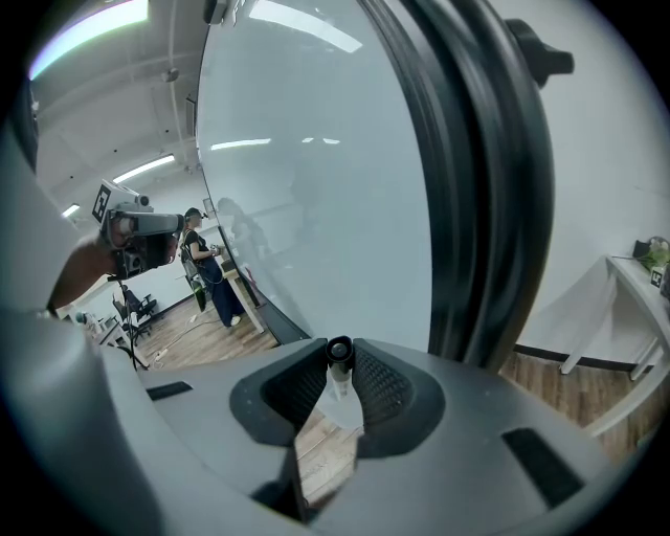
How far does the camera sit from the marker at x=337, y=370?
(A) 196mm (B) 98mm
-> B
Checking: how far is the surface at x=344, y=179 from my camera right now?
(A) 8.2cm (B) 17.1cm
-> A
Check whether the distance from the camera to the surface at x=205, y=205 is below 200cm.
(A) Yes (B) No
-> B
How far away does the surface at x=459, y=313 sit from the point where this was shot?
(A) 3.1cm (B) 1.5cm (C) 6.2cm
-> C
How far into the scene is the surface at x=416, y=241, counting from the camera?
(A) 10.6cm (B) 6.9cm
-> B
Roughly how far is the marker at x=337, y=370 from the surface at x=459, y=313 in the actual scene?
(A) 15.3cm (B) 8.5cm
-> B
